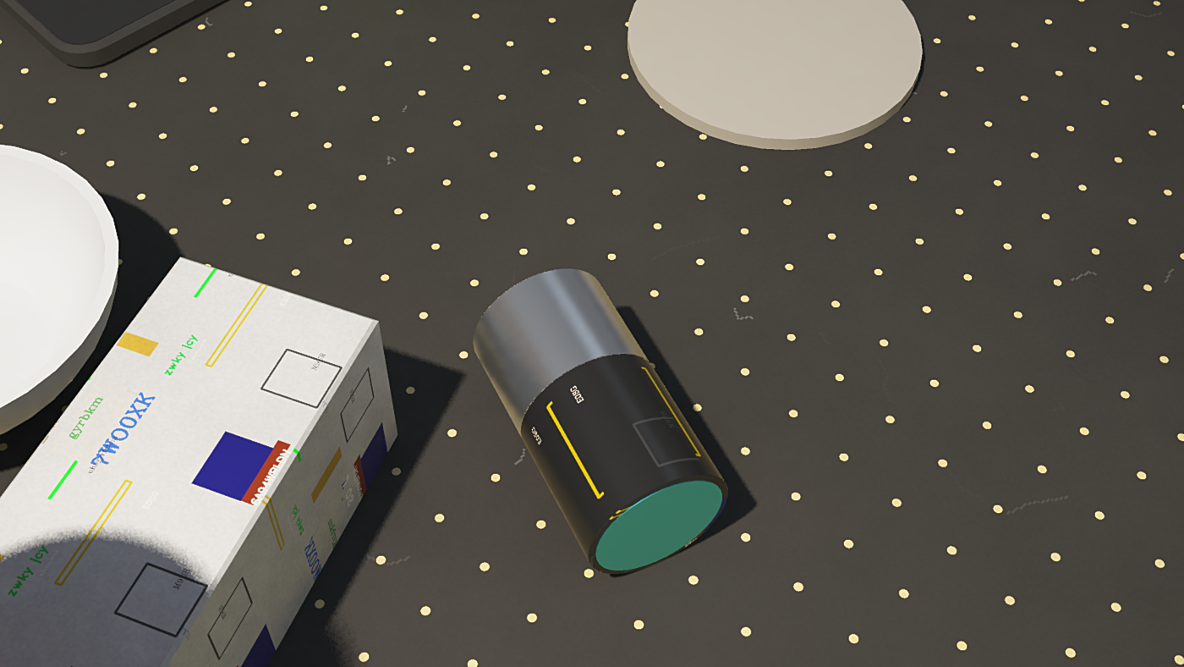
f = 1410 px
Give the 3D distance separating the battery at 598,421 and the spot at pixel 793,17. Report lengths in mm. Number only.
175
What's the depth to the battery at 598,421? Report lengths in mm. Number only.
291
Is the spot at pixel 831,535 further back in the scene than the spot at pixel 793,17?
nope
